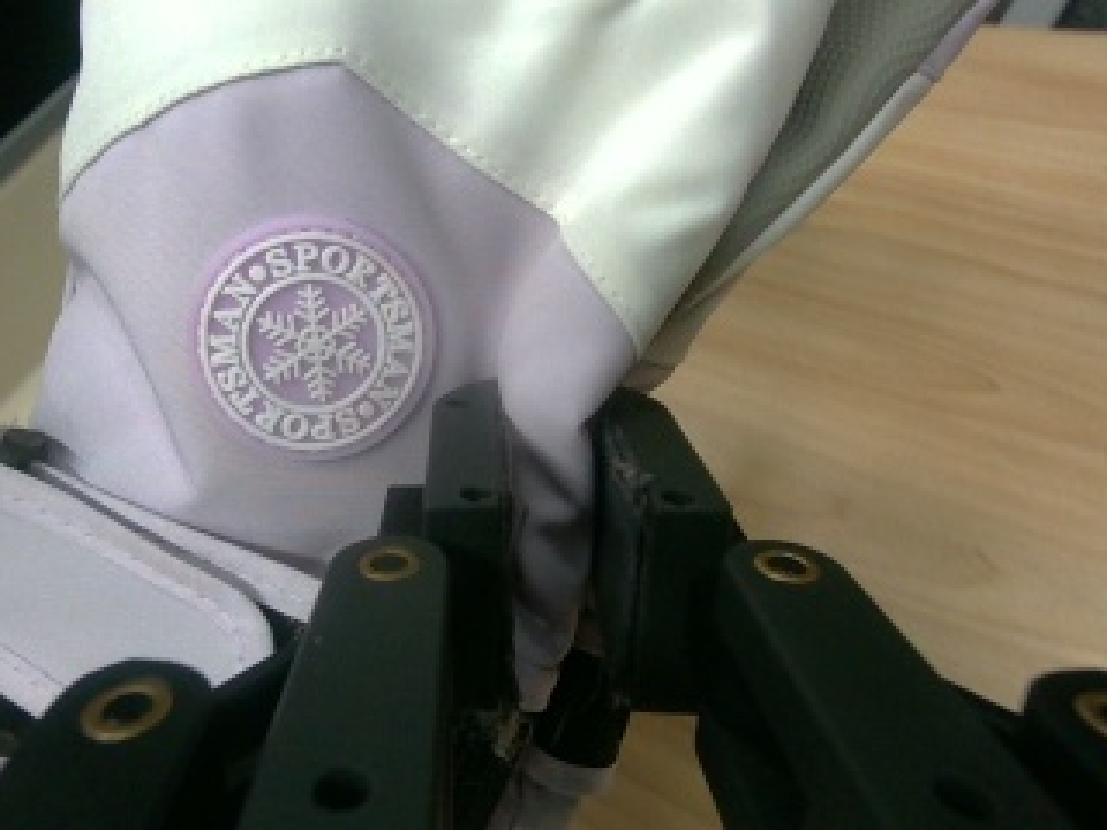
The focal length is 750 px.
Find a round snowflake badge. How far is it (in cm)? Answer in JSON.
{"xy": [319, 340], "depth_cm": 8.9}
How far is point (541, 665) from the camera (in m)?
0.090
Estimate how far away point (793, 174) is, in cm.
9.4
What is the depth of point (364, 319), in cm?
8.9
